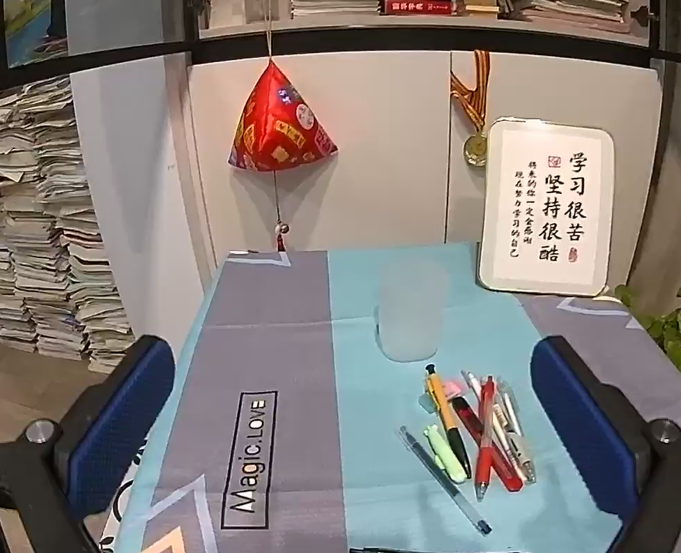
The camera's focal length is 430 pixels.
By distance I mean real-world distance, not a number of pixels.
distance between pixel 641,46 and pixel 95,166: 124 centimetres
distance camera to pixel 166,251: 87 centimetres
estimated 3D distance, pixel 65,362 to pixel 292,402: 115 centimetres
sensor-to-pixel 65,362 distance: 118 centimetres
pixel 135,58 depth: 52 centimetres
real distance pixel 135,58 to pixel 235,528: 61 centimetres
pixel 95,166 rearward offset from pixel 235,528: 47 centimetres
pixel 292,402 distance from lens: 43 centimetres
